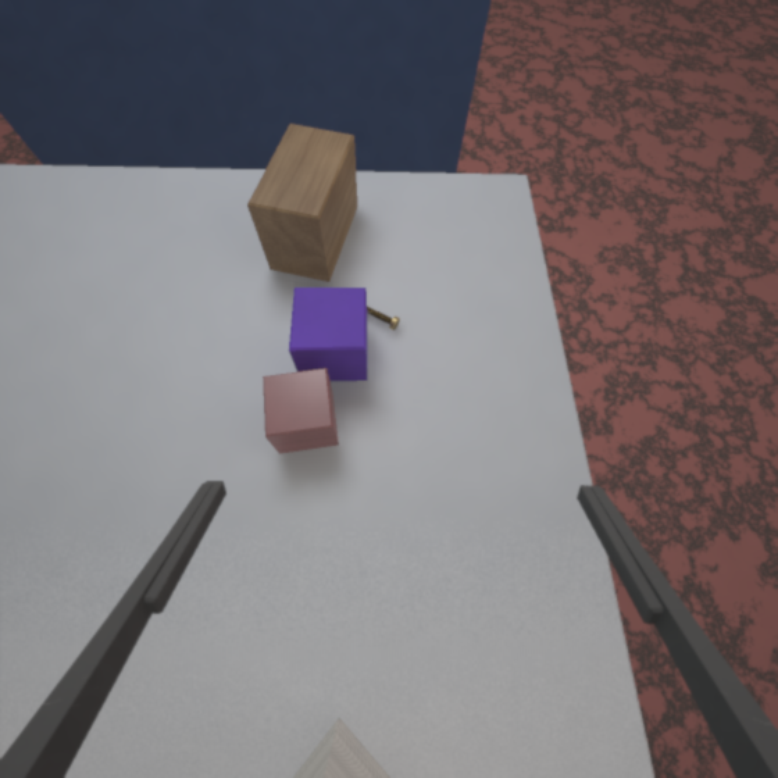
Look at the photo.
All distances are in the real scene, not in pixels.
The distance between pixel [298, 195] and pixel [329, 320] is 3.3 in.
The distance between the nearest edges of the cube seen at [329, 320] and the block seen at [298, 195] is 1.4 in.
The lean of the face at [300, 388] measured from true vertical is 90 degrees.
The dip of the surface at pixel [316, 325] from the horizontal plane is 0 degrees.
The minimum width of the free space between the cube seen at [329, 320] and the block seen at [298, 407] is 0.3 in.
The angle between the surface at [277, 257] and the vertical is 0 degrees.
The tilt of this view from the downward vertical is 24 degrees.
